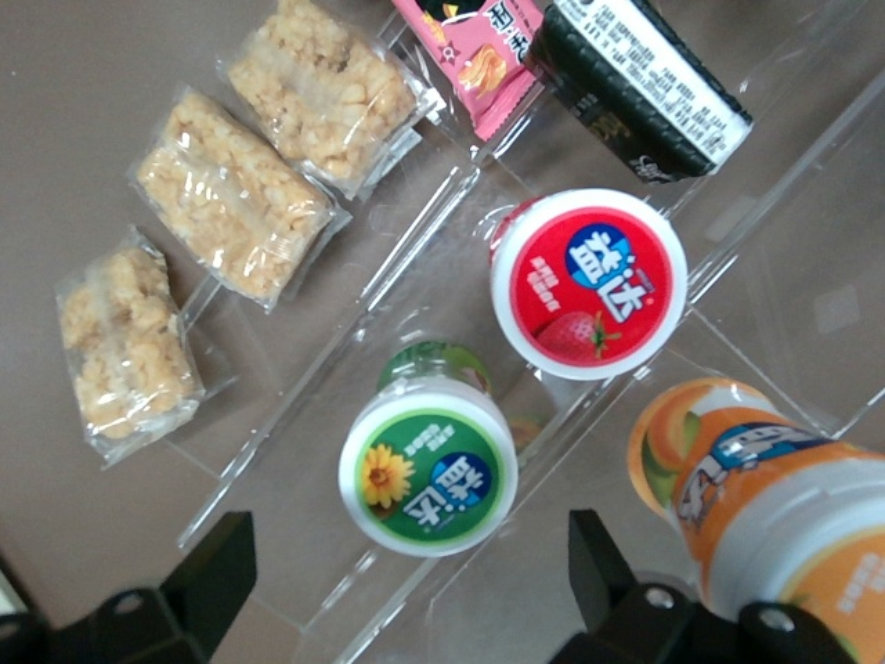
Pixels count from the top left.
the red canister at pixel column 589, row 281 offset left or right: 1.9 in right.
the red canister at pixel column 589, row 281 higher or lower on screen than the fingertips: Higher.
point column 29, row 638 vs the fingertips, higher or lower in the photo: Lower.
